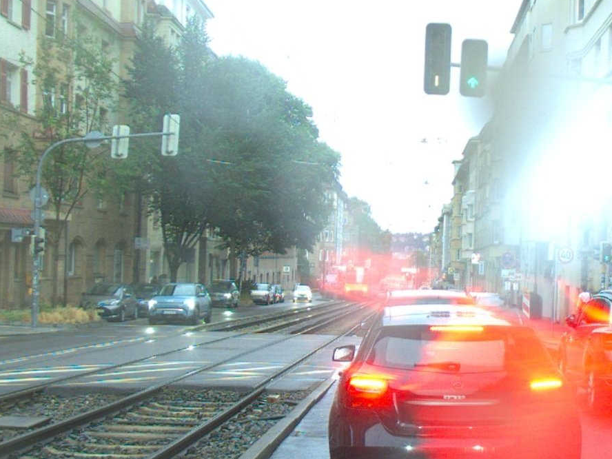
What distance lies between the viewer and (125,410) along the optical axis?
14.5m

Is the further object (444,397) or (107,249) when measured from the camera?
(107,249)

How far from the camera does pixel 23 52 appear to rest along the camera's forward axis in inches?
1858

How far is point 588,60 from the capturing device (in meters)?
46.1

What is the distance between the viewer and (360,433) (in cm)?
734

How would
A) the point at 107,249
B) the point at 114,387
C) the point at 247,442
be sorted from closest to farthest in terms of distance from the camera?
the point at 247,442, the point at 114,387, the point at 107,249

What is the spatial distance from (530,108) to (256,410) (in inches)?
1875

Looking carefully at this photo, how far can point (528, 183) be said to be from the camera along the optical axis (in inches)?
2301

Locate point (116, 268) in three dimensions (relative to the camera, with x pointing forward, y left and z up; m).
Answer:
(62.51, 10.25, -2.05)

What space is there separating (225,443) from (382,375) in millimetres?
4351

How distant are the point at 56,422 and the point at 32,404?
96.4 inches

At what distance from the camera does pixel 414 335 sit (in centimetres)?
745

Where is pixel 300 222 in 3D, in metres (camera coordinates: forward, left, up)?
(78.29, 0.35, 0.49)

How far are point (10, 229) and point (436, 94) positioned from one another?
2645cm

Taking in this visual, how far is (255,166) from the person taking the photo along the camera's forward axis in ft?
186

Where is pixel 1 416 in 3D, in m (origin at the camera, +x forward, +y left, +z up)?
(14.05, 3.68, -2.19)

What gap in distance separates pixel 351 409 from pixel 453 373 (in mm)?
711

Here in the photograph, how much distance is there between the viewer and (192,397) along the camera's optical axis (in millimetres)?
16531

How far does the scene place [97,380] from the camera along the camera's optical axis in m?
17.2

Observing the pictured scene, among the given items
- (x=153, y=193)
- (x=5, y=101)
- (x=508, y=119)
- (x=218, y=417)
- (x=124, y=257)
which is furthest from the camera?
(x=508, y=119)

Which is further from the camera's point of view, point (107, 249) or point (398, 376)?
point (107, 249)

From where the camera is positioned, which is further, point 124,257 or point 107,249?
point 124,257

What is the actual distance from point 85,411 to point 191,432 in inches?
100
